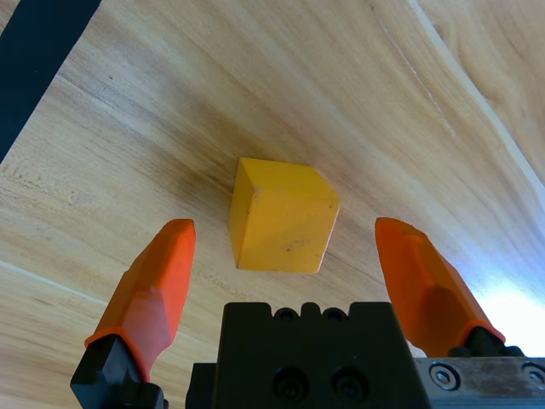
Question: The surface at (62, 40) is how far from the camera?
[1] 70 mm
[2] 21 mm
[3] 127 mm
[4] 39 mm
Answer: 3

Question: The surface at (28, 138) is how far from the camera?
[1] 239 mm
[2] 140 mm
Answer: 2

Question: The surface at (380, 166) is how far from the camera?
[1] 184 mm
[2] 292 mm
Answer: 1

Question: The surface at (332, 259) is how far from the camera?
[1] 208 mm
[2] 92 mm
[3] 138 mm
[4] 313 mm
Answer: 1

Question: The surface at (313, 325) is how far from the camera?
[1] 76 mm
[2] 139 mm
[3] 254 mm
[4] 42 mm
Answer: 1

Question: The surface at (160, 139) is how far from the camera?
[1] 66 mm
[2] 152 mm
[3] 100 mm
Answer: 2

